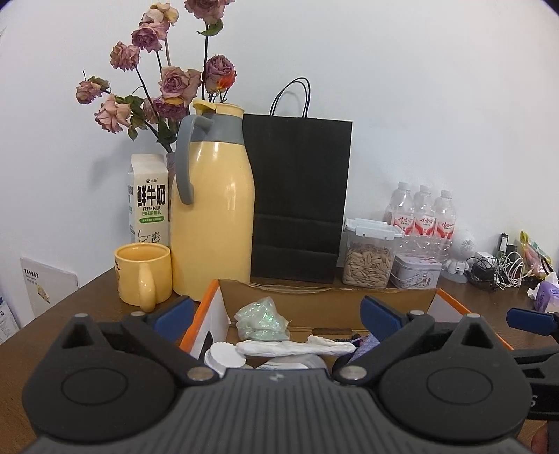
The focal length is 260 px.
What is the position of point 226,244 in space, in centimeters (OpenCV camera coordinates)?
(-7.8, 1.7, 39.3)

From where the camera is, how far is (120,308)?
0.338 meters

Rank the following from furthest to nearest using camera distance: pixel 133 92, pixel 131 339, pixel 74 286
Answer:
1. pixel 74 286
2. pixel 133 92
3. pixel 131 339

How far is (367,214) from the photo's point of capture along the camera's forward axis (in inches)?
24.19

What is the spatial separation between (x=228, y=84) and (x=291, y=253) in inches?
13.21

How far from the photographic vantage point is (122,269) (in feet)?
1.111

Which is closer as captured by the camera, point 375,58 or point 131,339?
point 131,339

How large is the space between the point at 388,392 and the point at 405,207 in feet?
1.984

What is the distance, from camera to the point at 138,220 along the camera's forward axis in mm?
450

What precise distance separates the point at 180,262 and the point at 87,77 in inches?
28.96

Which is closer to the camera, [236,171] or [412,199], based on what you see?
[236,171]

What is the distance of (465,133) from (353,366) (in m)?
0.758

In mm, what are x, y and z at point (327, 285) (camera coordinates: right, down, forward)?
(102, 106, 524)

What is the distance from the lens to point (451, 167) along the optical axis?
0.570 metres

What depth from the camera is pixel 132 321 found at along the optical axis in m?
0.083

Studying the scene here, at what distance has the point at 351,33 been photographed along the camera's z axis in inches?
19.98

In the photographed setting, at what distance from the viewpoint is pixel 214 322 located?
276mm
